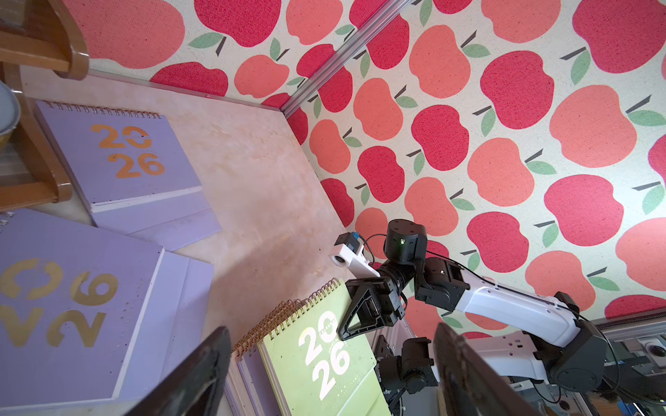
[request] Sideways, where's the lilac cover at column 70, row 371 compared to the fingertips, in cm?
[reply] 23 centimetres left.
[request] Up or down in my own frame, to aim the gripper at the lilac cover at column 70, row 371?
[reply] Down.
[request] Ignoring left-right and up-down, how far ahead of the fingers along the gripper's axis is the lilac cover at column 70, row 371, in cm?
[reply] 6 centimetres.
